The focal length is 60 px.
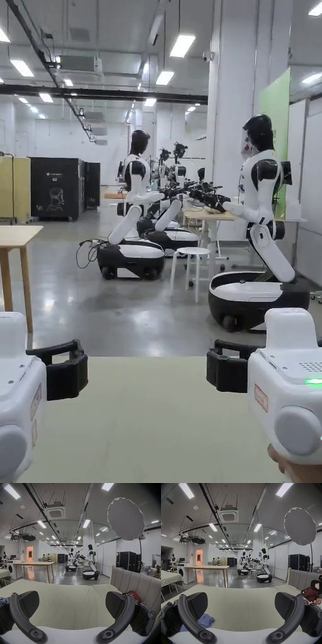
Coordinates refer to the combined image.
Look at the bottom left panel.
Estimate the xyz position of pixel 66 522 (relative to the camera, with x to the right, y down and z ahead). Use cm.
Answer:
(-150.9, -472.9, 563.9)

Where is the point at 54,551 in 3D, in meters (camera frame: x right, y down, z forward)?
(-3.592, -1.737, 7.541)

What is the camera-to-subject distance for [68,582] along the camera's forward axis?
2231 millimetres

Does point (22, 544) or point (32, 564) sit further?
point (22, 544)

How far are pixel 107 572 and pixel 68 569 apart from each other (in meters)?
2.321

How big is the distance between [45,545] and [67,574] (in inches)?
244.82

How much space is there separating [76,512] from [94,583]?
5631 mm

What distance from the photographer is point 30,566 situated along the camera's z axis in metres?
4.586

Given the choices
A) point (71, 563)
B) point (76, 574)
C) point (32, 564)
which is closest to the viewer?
point (32, 564)

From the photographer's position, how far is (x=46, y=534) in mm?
6928

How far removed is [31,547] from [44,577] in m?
5.880

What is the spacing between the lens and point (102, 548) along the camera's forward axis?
335.4cm

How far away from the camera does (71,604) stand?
0.537 m

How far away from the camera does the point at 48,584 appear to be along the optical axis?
93.5cm

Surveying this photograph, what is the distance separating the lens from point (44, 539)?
7.095 metres

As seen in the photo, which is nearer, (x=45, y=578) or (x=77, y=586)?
(x=77, y=586)

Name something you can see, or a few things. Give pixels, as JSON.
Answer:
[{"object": "red bag", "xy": [134, 595]}]

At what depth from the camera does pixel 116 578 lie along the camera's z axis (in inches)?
36.76
